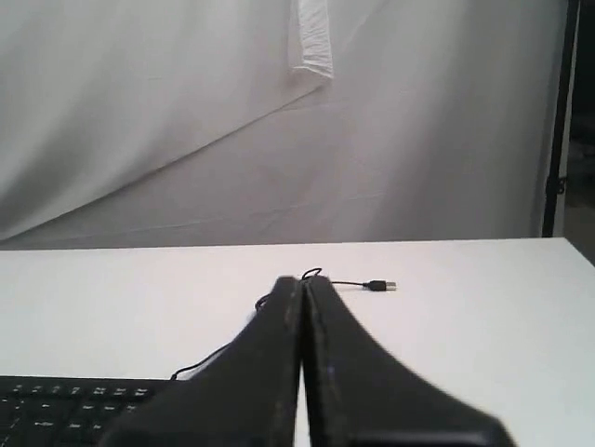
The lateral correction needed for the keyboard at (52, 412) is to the left.
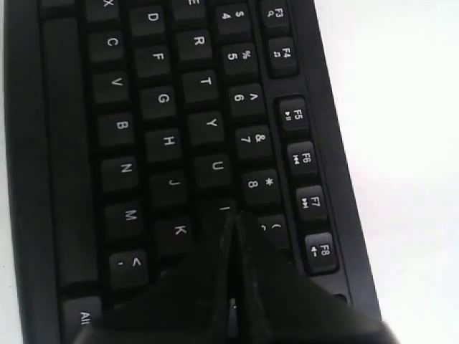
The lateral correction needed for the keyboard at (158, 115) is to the left.
